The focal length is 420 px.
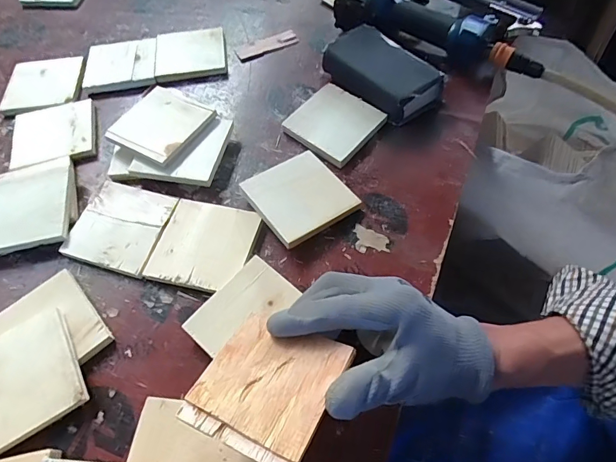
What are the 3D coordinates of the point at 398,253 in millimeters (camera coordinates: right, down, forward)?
(86, 21, 399)

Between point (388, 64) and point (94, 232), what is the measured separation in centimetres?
36.5

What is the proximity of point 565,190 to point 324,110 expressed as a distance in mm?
275

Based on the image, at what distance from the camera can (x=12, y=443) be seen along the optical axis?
316mm

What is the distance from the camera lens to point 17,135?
0.503m

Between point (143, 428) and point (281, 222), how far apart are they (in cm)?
20.3

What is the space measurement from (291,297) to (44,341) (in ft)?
0.686

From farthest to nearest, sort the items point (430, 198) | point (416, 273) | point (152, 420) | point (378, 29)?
point (378, 29) → point (430, 198) → point (416, 273) → point (152, 420)

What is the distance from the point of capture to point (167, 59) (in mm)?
547

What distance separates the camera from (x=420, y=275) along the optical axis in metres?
0.383

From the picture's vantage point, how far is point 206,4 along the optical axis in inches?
24.54

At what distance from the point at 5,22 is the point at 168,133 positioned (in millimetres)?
385

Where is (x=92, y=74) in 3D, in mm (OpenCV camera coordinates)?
(-271, -197, 540)

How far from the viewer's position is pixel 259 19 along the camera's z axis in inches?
23.61

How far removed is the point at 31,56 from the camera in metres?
0.583

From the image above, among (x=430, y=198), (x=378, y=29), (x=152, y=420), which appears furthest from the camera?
(x=378, y=29)

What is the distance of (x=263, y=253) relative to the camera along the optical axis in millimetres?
411

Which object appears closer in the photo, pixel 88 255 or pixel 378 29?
pixel 88 255

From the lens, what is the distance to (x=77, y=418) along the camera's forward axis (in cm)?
33.7

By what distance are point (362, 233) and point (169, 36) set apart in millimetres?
382

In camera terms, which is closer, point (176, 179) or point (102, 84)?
point (176, 179)

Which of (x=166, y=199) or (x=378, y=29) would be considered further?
(x=378, y=29)

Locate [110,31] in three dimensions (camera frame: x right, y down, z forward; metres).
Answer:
(-0.276, -0.279, 0.601)
